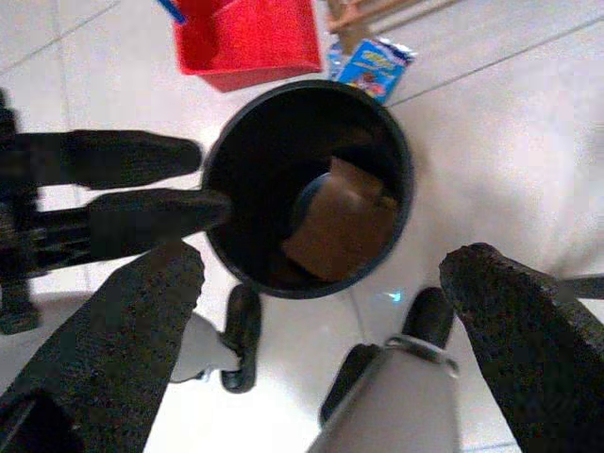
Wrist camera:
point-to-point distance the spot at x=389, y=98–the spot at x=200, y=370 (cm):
53.0
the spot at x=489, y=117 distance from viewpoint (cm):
61.3
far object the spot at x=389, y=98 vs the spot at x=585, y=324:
spot at x=389, y=98
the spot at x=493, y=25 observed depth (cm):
62.5
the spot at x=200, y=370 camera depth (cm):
52.8
